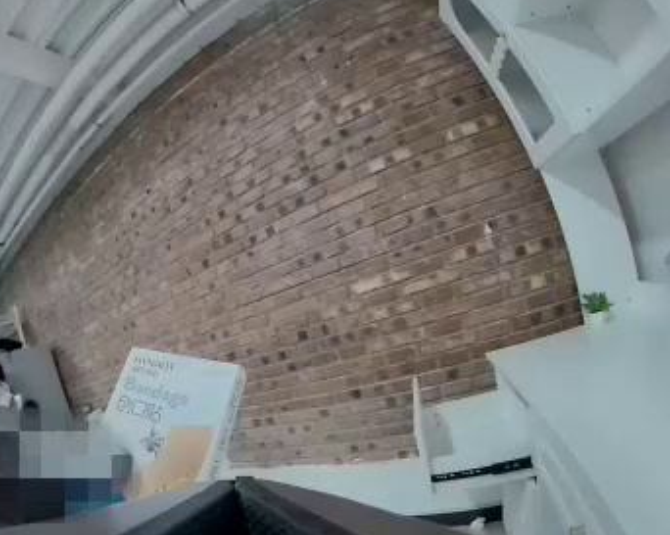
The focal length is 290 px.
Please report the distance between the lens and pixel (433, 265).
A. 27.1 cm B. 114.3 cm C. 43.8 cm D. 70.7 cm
B.
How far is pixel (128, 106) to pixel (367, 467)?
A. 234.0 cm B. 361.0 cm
A.
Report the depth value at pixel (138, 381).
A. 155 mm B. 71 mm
A.
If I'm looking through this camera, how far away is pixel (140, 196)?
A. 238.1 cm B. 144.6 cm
B.
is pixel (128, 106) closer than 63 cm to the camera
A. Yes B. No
B.
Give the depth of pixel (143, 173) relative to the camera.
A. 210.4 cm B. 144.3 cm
B.
